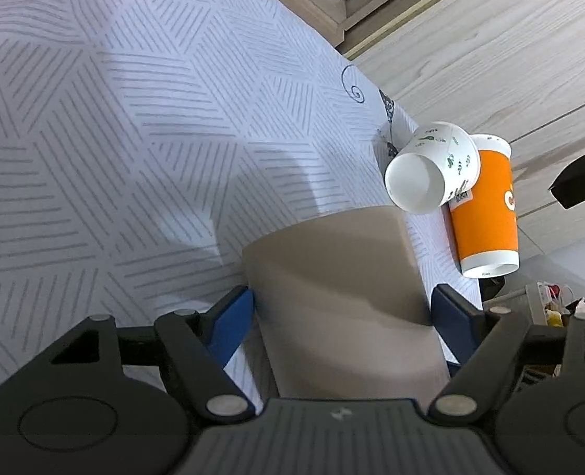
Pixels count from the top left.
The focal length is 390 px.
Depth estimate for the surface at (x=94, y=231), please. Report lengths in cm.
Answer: 14.0 cm.
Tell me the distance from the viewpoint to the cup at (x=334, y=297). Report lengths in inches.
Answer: I'd say 5.1 in.
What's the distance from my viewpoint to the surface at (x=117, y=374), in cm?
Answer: Depth: 6.9 cm.
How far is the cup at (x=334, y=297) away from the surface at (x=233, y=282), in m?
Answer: roughly 0.065 m
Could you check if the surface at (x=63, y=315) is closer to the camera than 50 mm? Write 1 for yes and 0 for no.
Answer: 0
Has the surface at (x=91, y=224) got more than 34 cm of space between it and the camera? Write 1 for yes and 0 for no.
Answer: 0
